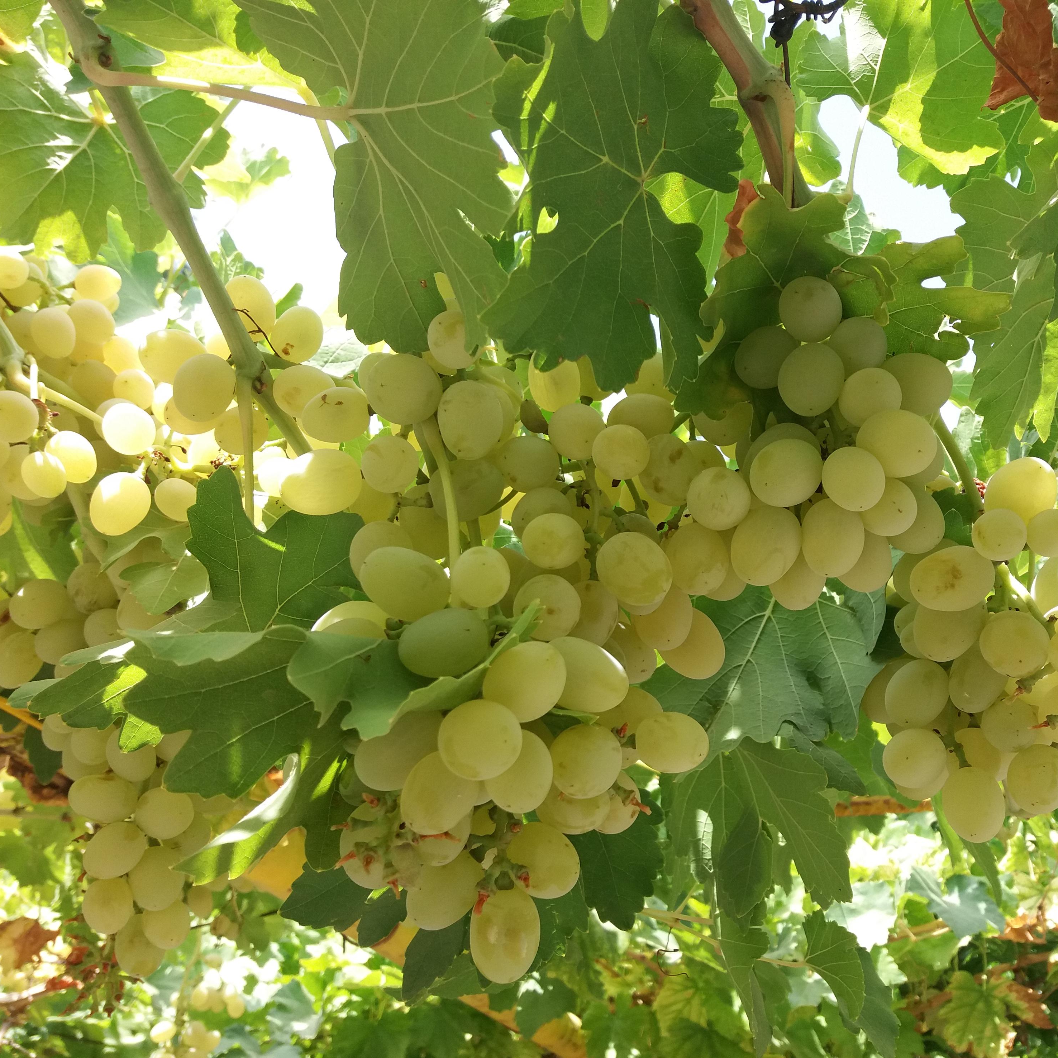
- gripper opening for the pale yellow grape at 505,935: 2.0 cm
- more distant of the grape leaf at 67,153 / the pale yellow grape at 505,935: the grape leaf
